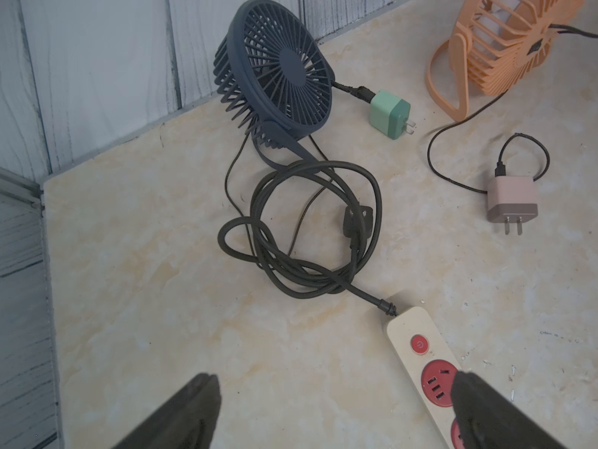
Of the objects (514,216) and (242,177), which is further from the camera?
(242,177)

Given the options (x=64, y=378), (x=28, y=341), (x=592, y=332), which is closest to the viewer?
(x=592, y=332)

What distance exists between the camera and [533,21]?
21.9 cm

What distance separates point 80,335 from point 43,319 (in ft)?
0.201

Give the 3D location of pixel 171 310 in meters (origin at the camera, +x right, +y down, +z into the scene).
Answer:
(-0.150, 0.097, 0.316)

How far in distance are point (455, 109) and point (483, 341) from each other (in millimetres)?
260

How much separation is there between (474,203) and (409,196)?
0.246 ft

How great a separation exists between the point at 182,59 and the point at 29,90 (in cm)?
16.6

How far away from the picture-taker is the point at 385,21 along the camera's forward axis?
0.400 meters

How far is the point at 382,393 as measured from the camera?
23.6 centimetres

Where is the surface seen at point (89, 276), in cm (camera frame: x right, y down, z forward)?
(-27.0, 6.4, 35.8)

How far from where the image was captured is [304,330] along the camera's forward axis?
0.273 metres

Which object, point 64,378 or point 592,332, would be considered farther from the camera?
point 64,378

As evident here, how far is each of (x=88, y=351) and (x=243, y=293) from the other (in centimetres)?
19.8

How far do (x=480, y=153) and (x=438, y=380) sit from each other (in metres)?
0.253

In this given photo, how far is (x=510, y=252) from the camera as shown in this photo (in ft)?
0.825

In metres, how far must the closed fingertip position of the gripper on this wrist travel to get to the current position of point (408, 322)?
0.170

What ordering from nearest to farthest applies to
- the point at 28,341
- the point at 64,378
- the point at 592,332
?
the point at 592,332 → the point at 64,378 → the point at 28,341

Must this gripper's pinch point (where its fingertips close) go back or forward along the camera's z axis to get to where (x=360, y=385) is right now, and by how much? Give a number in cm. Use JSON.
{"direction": "forward", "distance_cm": 15.0}

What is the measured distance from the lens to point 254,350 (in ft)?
0.915

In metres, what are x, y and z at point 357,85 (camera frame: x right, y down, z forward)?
(0.088, -0.189, 0.369)

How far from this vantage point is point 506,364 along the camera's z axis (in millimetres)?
220

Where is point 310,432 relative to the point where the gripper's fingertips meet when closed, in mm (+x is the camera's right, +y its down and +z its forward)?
(2, 139, 148)

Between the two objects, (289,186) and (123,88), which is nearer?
(289,186)

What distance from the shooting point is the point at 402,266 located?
27.2 cm

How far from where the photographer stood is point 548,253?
0.242 meters

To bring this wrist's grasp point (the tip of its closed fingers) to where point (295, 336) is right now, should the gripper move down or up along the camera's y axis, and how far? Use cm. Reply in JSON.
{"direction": "down", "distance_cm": 6.1}
